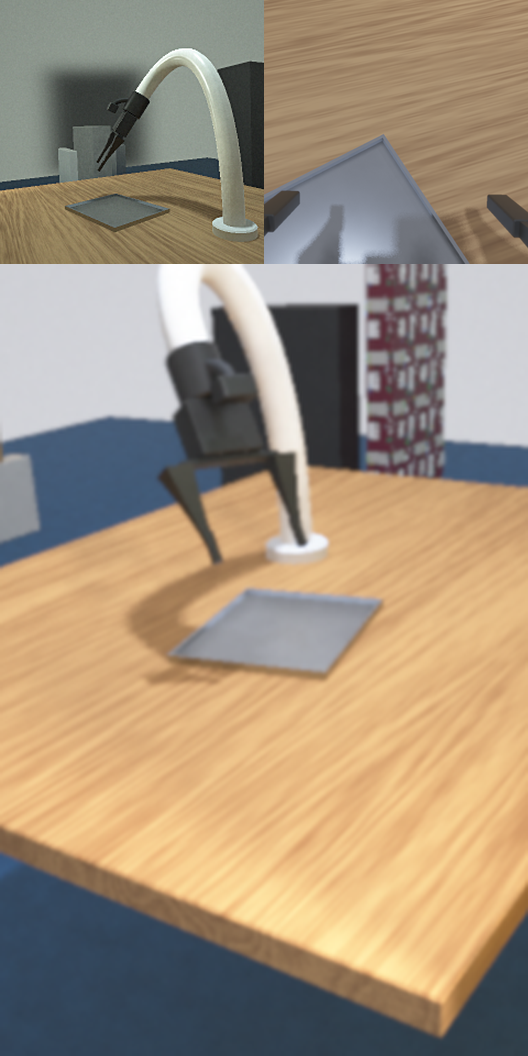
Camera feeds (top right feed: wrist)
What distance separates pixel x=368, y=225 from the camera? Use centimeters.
approx. 25.6 centimeters

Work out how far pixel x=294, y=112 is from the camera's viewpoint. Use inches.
approx. 12.2 inches

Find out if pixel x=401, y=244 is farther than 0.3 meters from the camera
no

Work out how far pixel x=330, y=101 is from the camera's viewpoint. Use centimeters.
approx. 31.9 centimeters

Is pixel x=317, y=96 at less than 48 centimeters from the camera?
yes

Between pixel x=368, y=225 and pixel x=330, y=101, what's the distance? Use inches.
approx. 5.7 inches

